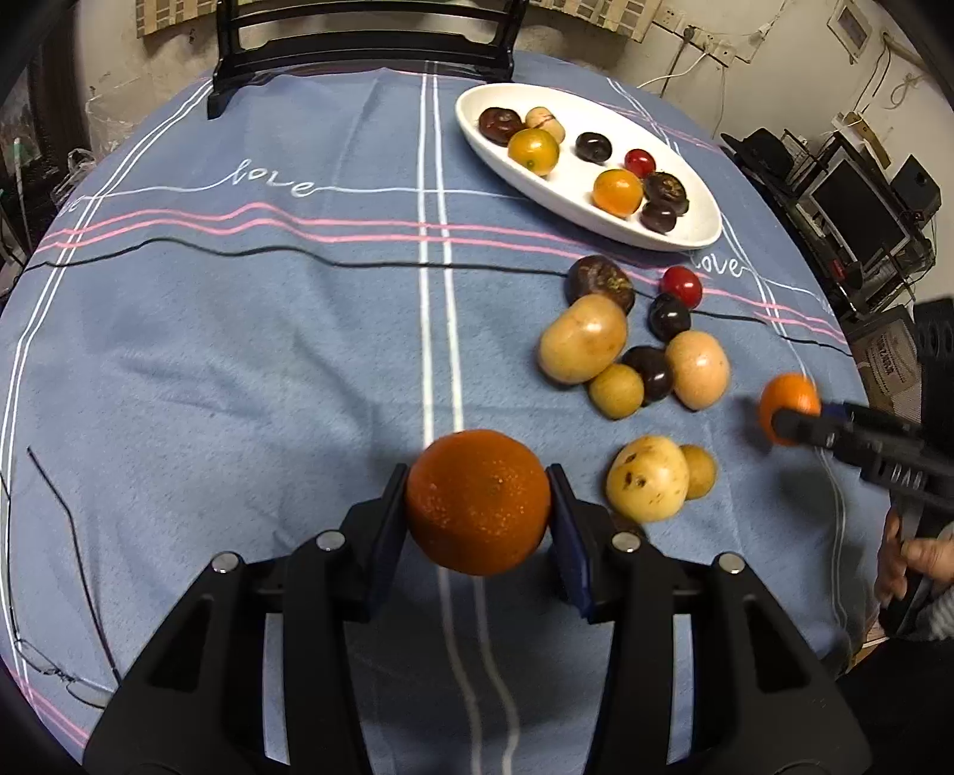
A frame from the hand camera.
### Using the white plate located at (548, 189) as the baseline, is the orange located at (478, 490) closer to the camera or farther from it?
closer

### From the camera's view, does the blue cloth located at (203, 405) sit to the right or to the left of the white plate located at (548, 189)?
left

### Quick check: is the orange located at (478, 490) less than 7 centimetres wide? (Y/N)
Y

### To reach where the dark purple fruit located at (594, 273) sits, must the orange located at (478, 490) move closer to the camera or farther from the camera?
farther

### On screen, must the white plate located at (548, 189) move down or up to reach the blue cloth located at (203, 405)?
down

### Someone wants to drag the dark purple fruit located at (594, 273) to the blue cloth located at (203, 405). Do they drag it right or left in the picture?
left

### Image-space vertical direction needed to move the orange located at (478, 490) onto the white plate located at (548, 189): up or down?
up

### In the camera view, which way is the orange located at (478, 490) from the blue cloth located at (203, 405): left or right?
right

